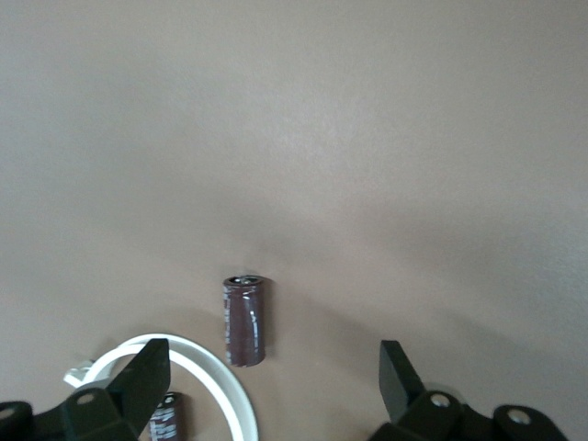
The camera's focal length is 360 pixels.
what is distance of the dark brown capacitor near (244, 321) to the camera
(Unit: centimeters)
25.6 cm.
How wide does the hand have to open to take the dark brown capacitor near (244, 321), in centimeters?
My estimate is 2.8 cm.
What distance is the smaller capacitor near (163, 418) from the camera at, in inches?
I'd say 11.2 in.
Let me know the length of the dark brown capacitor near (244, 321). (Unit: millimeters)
Around 65 mm long.
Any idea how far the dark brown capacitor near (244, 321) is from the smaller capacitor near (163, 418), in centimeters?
The distance is about 11.6 cm.
